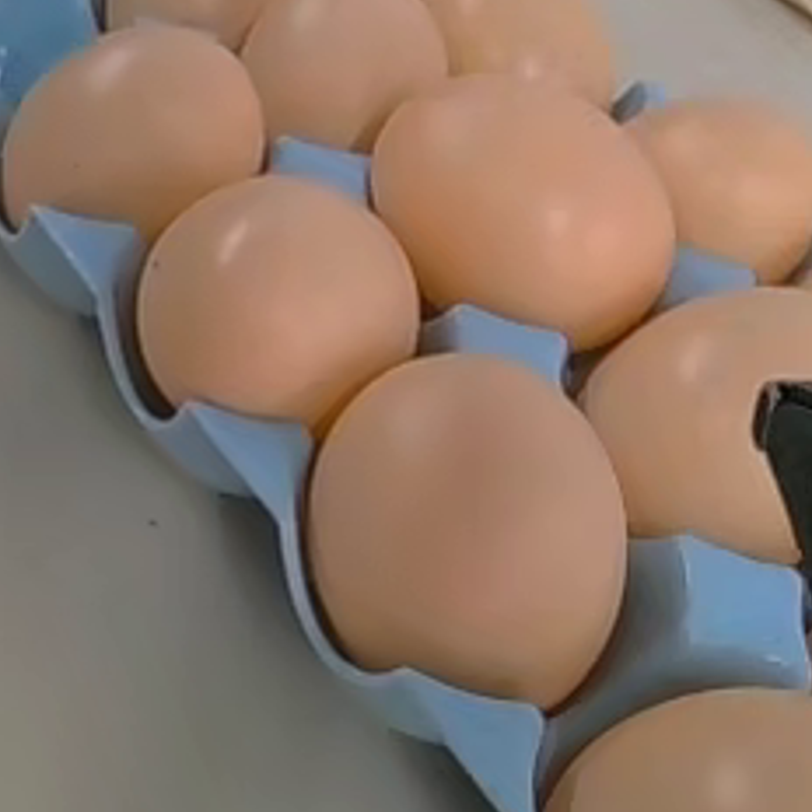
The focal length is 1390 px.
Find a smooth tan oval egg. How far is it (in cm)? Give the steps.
Pixel: (519, 201)
Endpoints: (374, 163), (674, 247)
Size in the image = √((674 - 374)² + (247 - 163)²) = 312 px
Real size ≈ 5.1 cm
Depth = focal length · real size / size in the image = 1390 · 5.1 / 312 = 22.7 cm
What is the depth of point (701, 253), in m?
0.242
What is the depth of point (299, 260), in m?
0.194
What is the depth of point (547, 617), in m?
0.174
